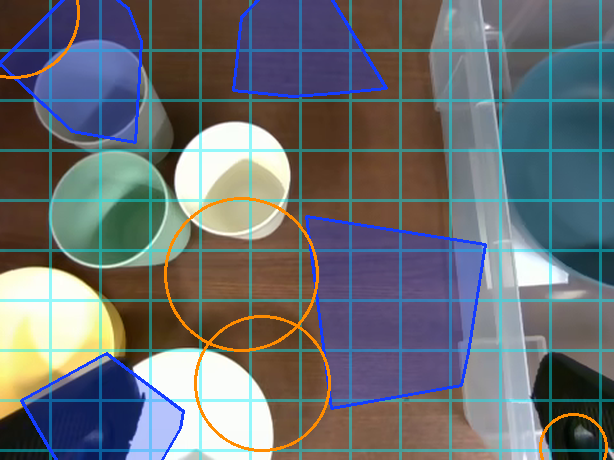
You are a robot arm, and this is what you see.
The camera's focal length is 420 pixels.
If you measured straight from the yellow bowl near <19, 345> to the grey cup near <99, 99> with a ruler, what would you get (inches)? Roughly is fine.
8 inches
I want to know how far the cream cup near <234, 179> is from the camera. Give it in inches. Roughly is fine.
Roughly 14 inches from the viewpoint.
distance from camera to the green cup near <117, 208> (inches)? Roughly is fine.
It's 13 inches away.
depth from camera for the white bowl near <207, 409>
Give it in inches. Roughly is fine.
I'd estimate 13 inches.
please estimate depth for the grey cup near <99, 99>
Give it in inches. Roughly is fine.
I'd say 14 inches.
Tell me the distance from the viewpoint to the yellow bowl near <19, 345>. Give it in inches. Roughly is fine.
It's 13 inches away.
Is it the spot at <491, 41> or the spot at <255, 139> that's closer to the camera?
Pretty sure it's the spot at <255, 139>.
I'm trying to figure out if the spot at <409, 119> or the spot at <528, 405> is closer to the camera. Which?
That's the spot at <528, 405>.
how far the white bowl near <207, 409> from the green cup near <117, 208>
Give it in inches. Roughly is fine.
Somewhere around 7 inches.
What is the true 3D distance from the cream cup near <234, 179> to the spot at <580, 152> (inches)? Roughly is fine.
12 inches or so.
